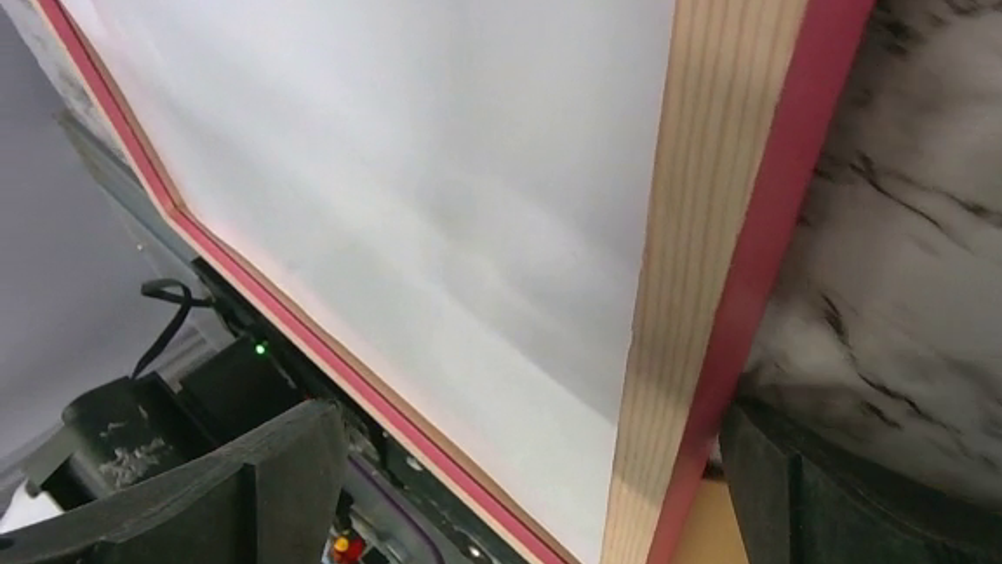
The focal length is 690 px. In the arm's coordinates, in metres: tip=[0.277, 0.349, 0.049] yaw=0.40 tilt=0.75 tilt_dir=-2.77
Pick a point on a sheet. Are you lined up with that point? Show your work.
Sheet: at (402, 127)
Where the gripper would land if it went straight down: (608, 342)
Error right in the picture ≈ -0.068 m
Error up in the picture ≈ 0.030 m
Picture right, in the arm's axes = (cos(yaw), sin(yaw)) = (cos(0.40), sin(0.40)) = (0.921, 0.389)
Picture up, in the arm's axes = (-sin(yaw), cos(yaw)) = (-0.389, 0.921)
Move = error right × picture right + error up × picture up = -0.068 × (0.921, 0.389) + 0.030 × (-0.389, 0.921) = (-0.074, 0.001) m
Goal = tip + move = (0.277, 0.349) + (-0.074, 0.001) = (0.203, 0.350) m
Distance to move = √((-0.074)² + 0.001²) = 0.074 m
Lined up (within 0.02 m)? 0.074 ≥ 0.02, so no
